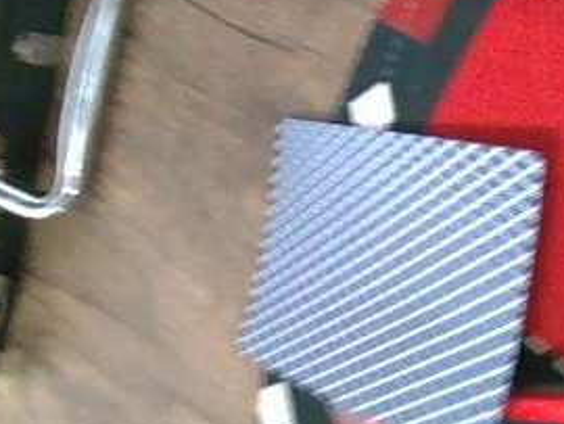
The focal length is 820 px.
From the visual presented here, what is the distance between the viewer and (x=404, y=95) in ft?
0.58

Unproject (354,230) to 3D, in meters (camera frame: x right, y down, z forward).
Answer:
(0.017, 0.004, 0.186)

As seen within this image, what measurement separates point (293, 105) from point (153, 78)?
0.222 ft

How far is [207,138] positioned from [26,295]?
5.54 inches

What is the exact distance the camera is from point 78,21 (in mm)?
297

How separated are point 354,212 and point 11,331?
0.22m

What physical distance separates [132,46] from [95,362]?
112 millimetres

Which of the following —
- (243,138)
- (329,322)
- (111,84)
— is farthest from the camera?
(111,84)

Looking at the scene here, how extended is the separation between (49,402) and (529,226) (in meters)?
0.24

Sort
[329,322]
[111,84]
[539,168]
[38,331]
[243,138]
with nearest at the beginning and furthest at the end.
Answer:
[539,168], [329,322], [243,138], [111,84], [38,331]

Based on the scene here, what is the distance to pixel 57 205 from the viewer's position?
293 mm

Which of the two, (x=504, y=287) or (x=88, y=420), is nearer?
(x=504, y=287)

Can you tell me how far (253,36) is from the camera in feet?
0.73

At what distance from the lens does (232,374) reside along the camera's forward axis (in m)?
0.24

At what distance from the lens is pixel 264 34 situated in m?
0.22

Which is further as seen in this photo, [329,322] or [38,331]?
[38,331]

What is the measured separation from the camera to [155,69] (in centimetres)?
26.1

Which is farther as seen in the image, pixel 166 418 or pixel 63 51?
pixel 63 51

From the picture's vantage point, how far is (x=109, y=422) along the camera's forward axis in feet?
0.97

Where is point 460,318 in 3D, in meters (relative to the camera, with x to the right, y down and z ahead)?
(0.035, 0.021, 0.157)

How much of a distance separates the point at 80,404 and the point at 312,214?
0.15m

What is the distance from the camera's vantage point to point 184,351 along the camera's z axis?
0.26 meters

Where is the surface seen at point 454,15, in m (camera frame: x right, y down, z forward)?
(0.036, -0.041, 0.166)
